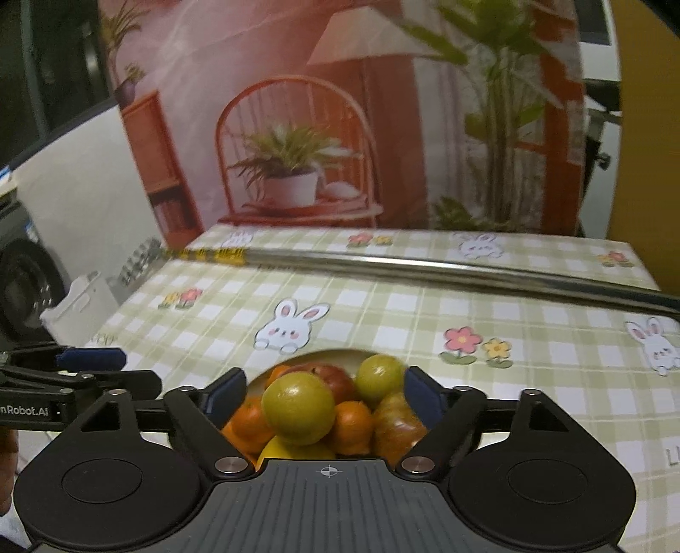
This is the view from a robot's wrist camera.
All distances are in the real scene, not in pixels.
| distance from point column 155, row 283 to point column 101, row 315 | 79 cm |
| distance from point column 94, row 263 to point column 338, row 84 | 139 cm |
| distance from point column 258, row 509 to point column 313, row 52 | 75 cm |
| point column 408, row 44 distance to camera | 47 cm |
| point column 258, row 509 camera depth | 4 cm |
